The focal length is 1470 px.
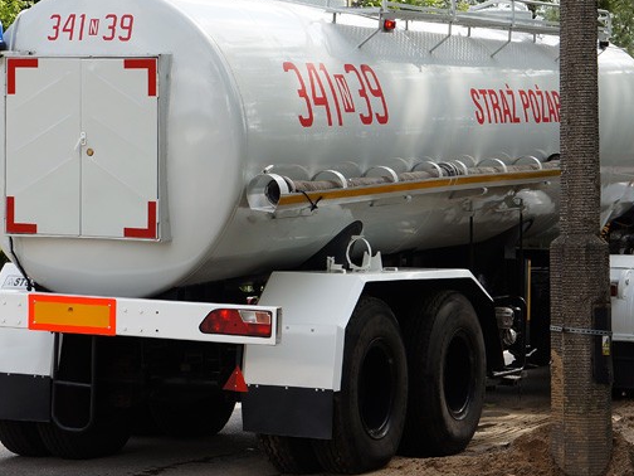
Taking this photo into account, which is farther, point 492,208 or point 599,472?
point 492,208

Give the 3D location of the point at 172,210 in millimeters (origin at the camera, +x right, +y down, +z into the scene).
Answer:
(-902, -169, 9209)

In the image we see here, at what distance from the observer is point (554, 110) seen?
12.9 m

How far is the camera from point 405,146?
421 inches

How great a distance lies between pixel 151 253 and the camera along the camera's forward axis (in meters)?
9.37

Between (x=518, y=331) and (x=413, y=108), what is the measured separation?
9.50 feet

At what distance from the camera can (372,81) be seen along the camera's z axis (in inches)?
413

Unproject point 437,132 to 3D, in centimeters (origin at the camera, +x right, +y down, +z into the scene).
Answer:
(91, -79, 1105)

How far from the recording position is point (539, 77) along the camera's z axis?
42.0ft

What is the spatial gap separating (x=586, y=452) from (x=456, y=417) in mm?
1661

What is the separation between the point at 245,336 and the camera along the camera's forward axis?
29.3 feet

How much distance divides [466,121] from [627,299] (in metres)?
3.16

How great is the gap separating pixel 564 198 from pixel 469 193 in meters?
2.14

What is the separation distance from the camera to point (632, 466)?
9.26 metres

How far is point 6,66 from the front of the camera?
379 inches

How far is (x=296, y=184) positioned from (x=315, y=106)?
2.21 feet

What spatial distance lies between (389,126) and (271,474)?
102 inches

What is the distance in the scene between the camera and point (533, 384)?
609 inches

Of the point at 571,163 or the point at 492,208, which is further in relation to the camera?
the point at 492,208

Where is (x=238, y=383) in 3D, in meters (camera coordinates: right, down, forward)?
(-0.49, 0.91, 9.24)

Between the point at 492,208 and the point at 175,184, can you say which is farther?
the point at 492,208
